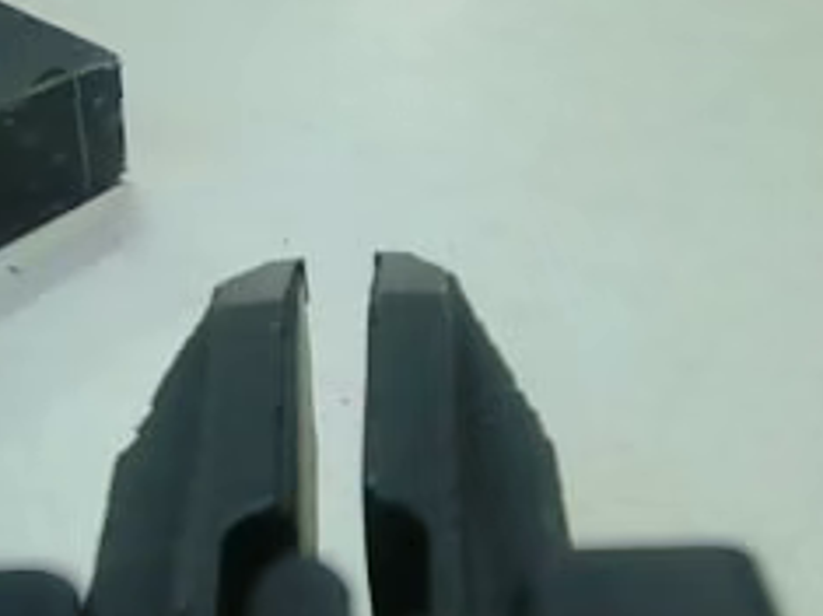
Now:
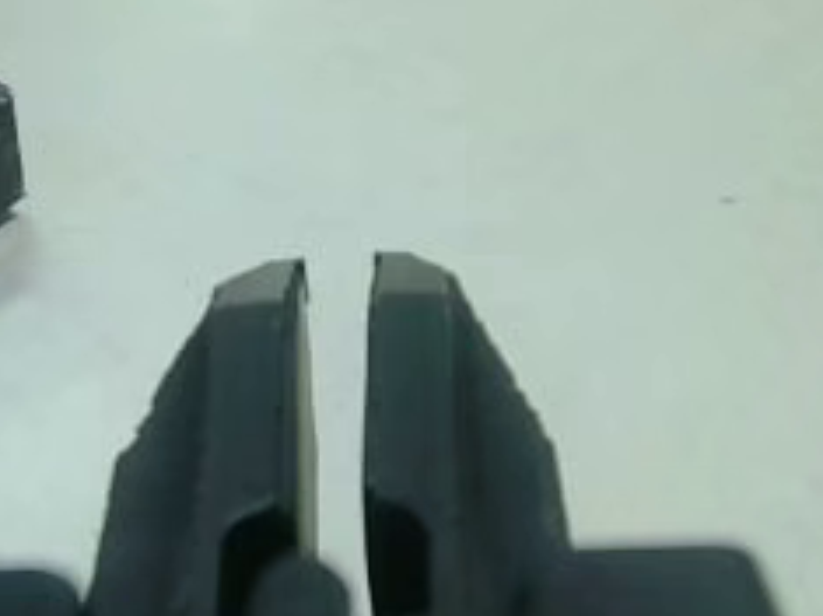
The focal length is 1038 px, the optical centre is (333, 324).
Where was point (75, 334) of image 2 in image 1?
[166, 291]
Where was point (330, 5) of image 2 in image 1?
out of view
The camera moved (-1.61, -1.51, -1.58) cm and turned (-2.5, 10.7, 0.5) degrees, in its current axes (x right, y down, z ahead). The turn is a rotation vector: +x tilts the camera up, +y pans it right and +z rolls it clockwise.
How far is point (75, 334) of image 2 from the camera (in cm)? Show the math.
Match in image 1: (166, 291)
Lens distortion: small
Corrected for the turn = (166, 291) rotated by (2.5, -10.7, -0.5) degrees = (-43, 245)
Parallax in x = -43 - 75 = -118 px
Pixels from centre = -43 - 333 = -376 px
Depth = (focal length * move right - pixels from centre * move ahead) / parallax = (1038 * (-1.61) - (-376) * (-1.58)) / (-118) = (-1671.18 - 594.08) / (-118) = -2265.26 / (-118) = 19.2 cm
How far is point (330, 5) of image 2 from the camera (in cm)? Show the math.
Match in image 1: out of view, so can't triangulate
Depth by eye ≈ 31.0 cm
